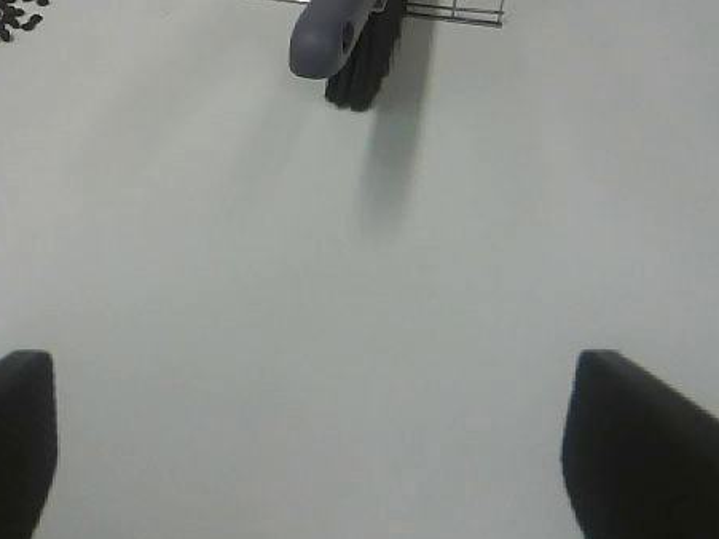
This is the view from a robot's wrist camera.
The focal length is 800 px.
Operator: Hey, which is nearer the camera, pixel 644,193 or pixel 388,409?
(A) pixel 388,409 (B) pixel 644,193
Robot: (A) pixel 388,409
Operator: Now find how far pixel 329,354 is from pixel 644,193.
(A) 38.2cm (B) 23.1cm
Robot: (B) 23.1cm
Operator: Is pixel 329,51 more distant from the camera than 20cm?
(A) No (B) Yes
Robot: (B) Yes
Operator: I want the one farther from the camera, pixel 257,120 or pixel 303,488.
(A) pixel 257,120 (B) pixel 303,488
Robot: (A) pixel 257,120
Operator: please estimate depth for pixel 329,354
(A) 42.1cm (B) 28.9cm (C) 19.8cm
Robot: (A) 42.1cm
Operator: Please tell me the depth of pixel 335,139 as seen from the camera.
(A) 52.7cm (B) 109.3cm (C) 25.4cm
Robot: (A) 52.7cm
